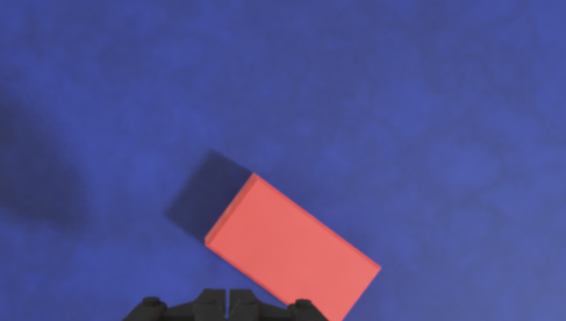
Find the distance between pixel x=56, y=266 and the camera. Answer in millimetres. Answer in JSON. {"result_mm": 216}
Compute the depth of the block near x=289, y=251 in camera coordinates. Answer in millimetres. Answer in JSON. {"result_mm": 211}
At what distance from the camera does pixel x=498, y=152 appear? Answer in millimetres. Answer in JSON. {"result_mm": 239}
